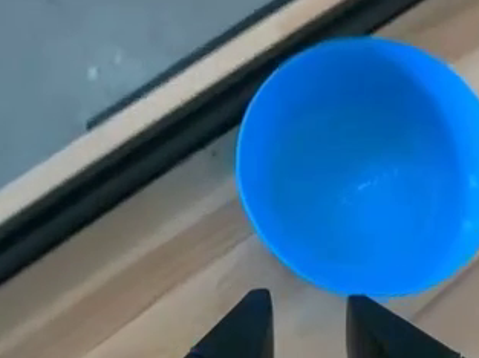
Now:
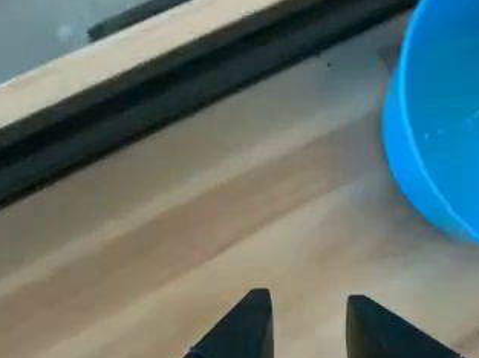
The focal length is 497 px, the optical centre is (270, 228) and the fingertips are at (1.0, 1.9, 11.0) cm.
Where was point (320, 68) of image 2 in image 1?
[207, 157]
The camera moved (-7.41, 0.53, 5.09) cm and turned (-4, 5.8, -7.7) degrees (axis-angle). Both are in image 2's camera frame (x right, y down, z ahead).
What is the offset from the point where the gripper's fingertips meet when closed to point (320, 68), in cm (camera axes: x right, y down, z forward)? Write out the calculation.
In image 1: (207, 157)
Lens distortion: small
Corrected for the turn = (207, 157) rotated by (4, -5.8, 7.7) degrees = (167, 108)
Shift in x = 167 − 320 = -153 px
Pixels from centre = 167 − 270 = -103 px
Depth = (focal length × move right − pixels from centre × move ahead) / shift = (497 × (-7.41) − (-103) × 5.09) / (-153) = (-3682.77 − (-524.27)) / (-153) = -3158.5 / (-153) = 20.6 cm
Right of the camera = (x − centre x) × depth / focal length = (320 − 270) × 20.6 / 497 = 2.1 cm
Down from the camera = (y − centre y) × depth / focal length = (68 − 228) × 20.6 / 497 = -6.6 cm
Offset = (right, down, depth) − fingertips = (2.1, -6.6, 20.6) − (1.0, 1.9, 11.0) = (1.1, -8.5, 9.6) cm
Between the fingers? no
